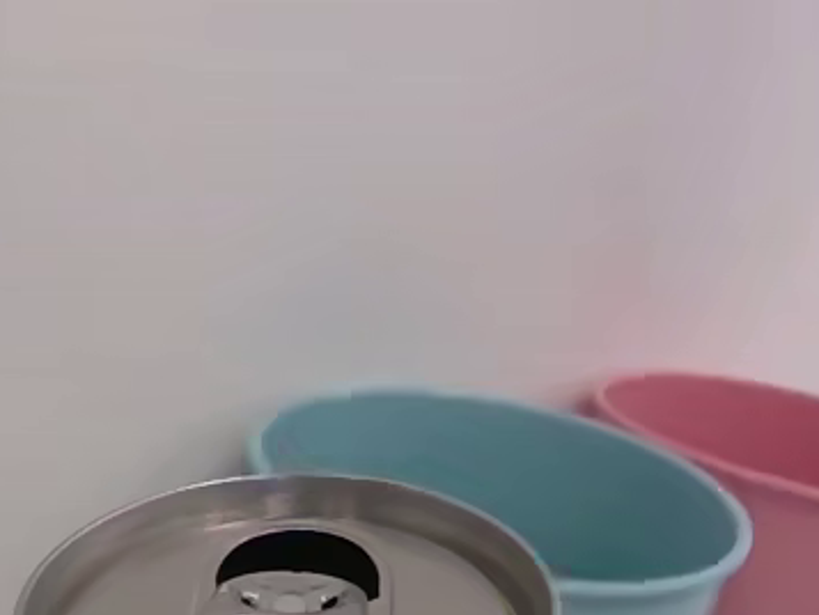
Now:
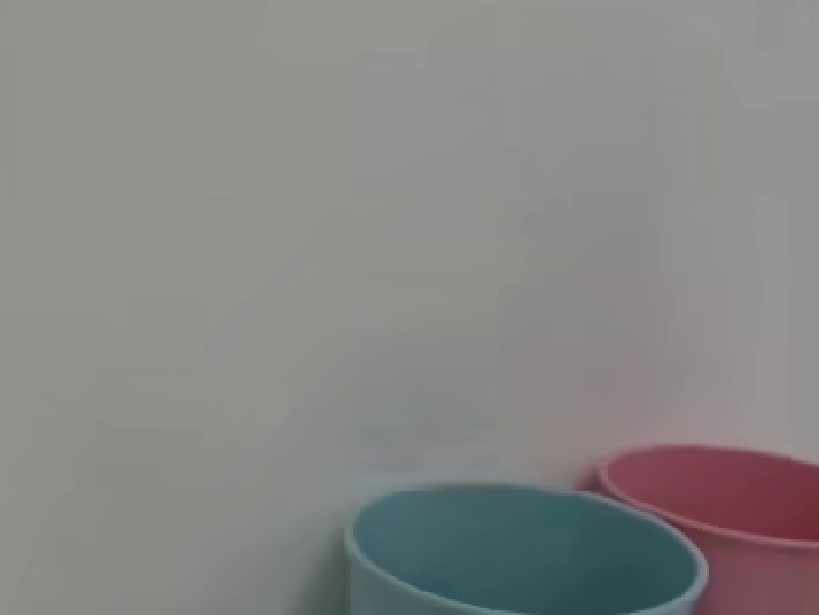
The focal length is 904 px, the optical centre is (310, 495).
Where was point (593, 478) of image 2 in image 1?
[587, 401]
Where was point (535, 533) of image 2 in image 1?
[513, 462]
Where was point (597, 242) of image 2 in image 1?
[629, 84]
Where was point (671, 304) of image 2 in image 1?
[708, 186]
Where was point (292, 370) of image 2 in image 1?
[199, 199]
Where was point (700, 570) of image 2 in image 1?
[743, 528]
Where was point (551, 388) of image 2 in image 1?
[550, 277]
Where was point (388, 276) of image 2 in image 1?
[347, 81]
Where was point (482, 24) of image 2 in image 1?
out of view
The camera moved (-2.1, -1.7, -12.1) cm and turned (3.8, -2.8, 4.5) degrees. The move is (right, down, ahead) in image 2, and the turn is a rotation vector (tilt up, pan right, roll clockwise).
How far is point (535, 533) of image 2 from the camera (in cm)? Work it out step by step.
Same point in image 1: (513, 462)
Lens distortion: small
With the camera's turn undone = (513, 462) rotated by (-3.8, 2.8, -4.5) degrees = (559, 504)
Disparity in y = 504 - 533 = -29 px
Pixels from centre = 504 - 495 = 9 px
Depth = (focal length · move down - pixels from centre · move ahead) / disparity = (904 · (-1.7) - 9 · (-12.1)) / (-29) = (-1536.8 - (-108.9)) / (-29) = -1427.9 / (-29) = 49.2 cm
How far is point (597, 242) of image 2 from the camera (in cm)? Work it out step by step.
Same point in image 1: (629, 84)
Lens distortion: small
With the camera's turn undone = (629, 84) rotated by (-3.8, 2.8, -4.5) degrees = (639, 123)
Disparity in y = 123 - 242 = -119 px
Pixels from centre = 123 - 495 = -372 px
Depth = (focal length · move down - pixels from centre · move ahead) / disparity = (904 · (-1.7) - (-372) · (-12.1)) / (-119) = (-1536.8 - 4501.2) / (-119) = -6038 / (-119) = 50.7 cm
